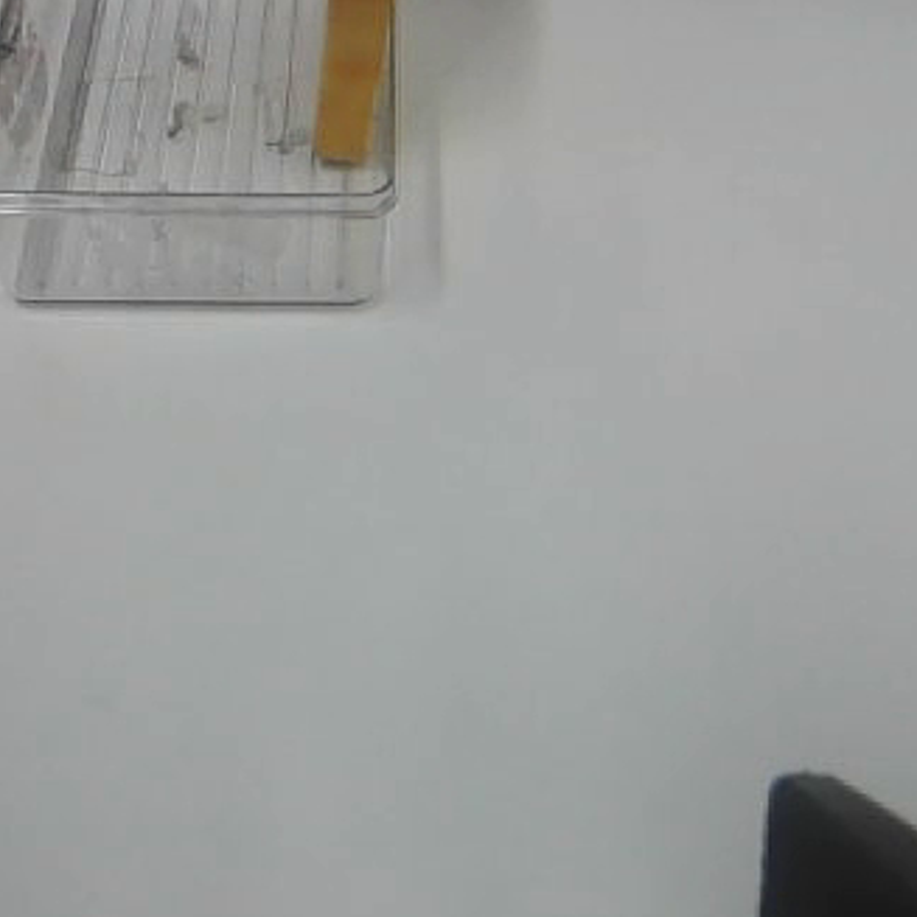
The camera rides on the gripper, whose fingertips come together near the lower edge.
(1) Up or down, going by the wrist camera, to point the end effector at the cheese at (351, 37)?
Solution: Up
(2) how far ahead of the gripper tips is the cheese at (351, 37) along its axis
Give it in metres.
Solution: 0.364 m
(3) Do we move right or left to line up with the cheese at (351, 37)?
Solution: Right
